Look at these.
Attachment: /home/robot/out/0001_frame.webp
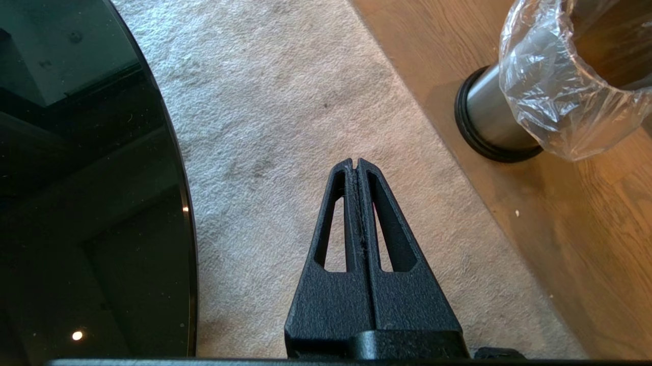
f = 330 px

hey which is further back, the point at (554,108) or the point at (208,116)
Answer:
The point at (208,116).
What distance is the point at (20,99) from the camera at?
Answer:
25.3 centimetres.
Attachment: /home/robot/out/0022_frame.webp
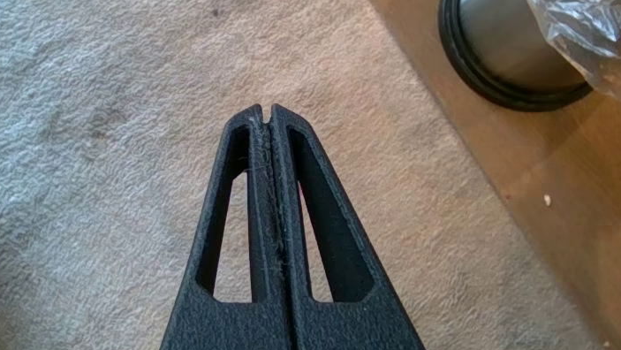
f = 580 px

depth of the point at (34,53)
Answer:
67.8 centimetres.
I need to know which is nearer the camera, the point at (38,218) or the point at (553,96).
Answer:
The point at (38,218).
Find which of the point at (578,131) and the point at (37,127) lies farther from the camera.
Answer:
The point at (578,131).
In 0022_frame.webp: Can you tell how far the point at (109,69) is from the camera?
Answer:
69.2 centimetres.
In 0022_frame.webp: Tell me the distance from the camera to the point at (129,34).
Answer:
70.5 centimetres.
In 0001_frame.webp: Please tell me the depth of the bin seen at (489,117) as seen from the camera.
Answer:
68.0 centimetres.
